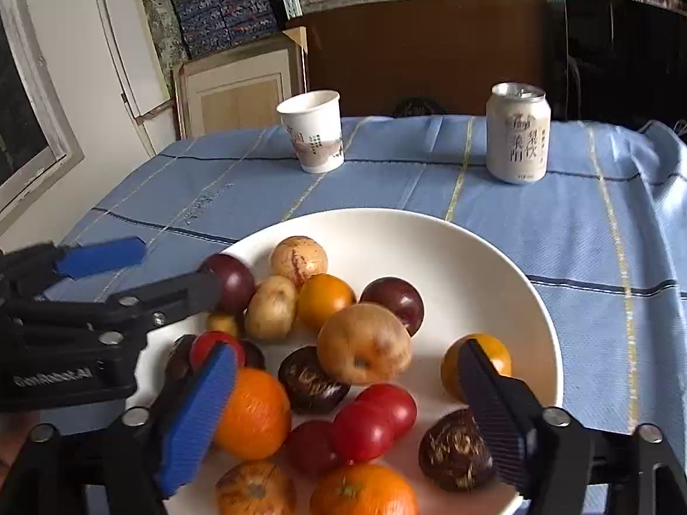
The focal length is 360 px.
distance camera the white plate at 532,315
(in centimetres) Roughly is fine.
The range from the camera to the white plate at 532,315 is 18 centimetres.

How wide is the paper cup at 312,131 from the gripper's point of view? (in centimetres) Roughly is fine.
In reality, the paper cup at 312,131 is 6 centimetres wide.

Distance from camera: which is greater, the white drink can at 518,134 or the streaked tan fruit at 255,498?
Of the white drink can at 518,134 and the streaked tan fruit at 255,498, the one sitting further away is the white drink can.

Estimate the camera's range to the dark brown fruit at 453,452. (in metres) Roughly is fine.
Looking through the camera, the dark brown fruit at 453,452 is about 0.14 metres away.

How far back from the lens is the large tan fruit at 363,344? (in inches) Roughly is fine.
The distance between the lens and the large tan fruit at 363,344 is 7 inches.

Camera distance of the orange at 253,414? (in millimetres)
The z-distance from the camera to the orange at 253,414 is 147 millimetres.

